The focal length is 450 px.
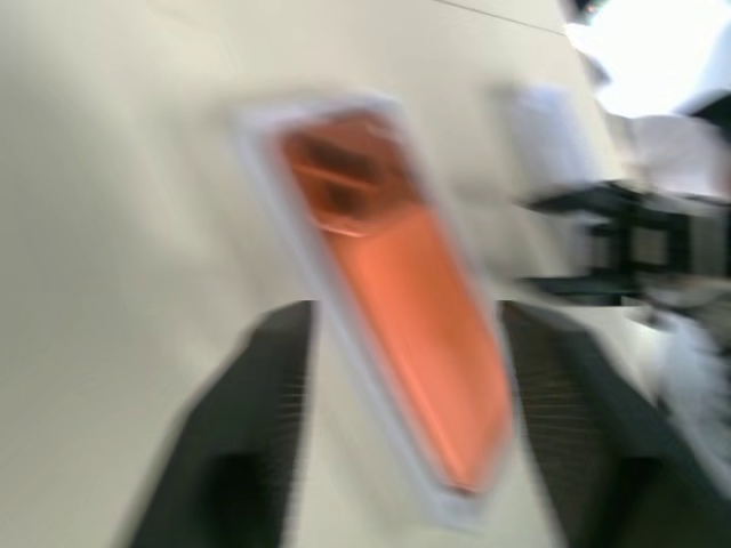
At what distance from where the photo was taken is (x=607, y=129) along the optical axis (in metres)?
0.612

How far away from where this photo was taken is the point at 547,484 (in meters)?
0.077

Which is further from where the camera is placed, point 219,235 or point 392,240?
point 392,240

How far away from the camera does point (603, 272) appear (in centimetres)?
28.0

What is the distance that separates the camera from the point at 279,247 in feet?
0.564

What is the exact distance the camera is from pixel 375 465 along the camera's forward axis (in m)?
0.174

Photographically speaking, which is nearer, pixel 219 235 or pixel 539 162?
pixel 219 235

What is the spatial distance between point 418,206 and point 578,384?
0.583 ft

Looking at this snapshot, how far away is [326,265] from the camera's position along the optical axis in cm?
18.3

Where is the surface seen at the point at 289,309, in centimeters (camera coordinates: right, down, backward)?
(-1.7, 0.7, -9.7)

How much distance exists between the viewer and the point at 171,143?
15.3 centimetres

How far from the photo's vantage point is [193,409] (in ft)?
0.224

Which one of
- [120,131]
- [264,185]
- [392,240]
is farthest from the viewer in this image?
[392,240]

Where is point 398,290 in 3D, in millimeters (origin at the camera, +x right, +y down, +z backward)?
(14, 6, -205)

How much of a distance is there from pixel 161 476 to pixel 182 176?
4.47 inches

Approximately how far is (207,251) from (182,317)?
2.5 centimetres

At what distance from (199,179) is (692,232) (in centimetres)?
25.6

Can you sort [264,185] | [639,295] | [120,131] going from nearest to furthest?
[120,131] → [264,185] → [639,295]

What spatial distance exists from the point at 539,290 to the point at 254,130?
192mm

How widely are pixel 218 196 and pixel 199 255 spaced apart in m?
0.024

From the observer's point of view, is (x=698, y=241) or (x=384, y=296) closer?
(x=384, y=296)

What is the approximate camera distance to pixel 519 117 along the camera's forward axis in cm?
38.2

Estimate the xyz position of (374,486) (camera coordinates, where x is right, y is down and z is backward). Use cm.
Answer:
(0.3, 8.0, -17.0)
